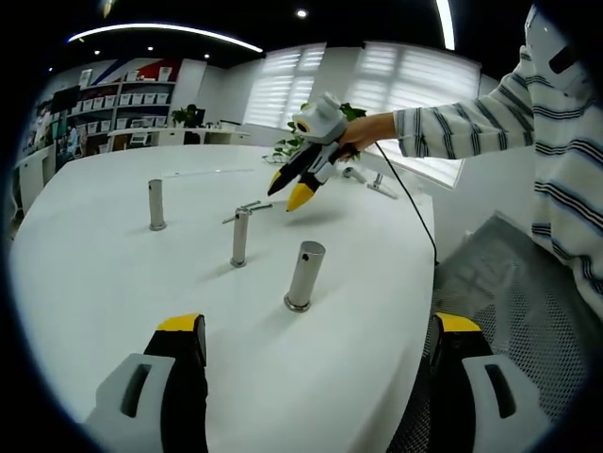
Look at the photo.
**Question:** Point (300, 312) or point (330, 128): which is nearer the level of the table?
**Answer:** point (300, 312)

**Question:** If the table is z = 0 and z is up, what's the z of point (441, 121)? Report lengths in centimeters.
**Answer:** 24.8

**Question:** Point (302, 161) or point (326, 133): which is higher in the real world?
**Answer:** point (326, 133)

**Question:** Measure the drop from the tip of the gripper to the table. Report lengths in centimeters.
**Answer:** 4.4

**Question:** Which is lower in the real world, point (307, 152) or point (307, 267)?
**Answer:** point (307, 267)

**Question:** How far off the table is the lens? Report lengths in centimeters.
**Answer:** 14.3

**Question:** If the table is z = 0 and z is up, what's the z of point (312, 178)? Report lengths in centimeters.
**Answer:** 8.2

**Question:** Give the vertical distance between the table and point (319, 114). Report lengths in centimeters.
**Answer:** 18.3

